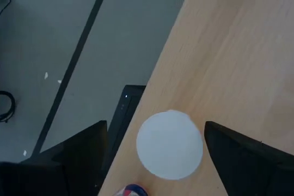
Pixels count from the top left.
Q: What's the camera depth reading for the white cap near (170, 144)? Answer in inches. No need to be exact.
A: ~4 in
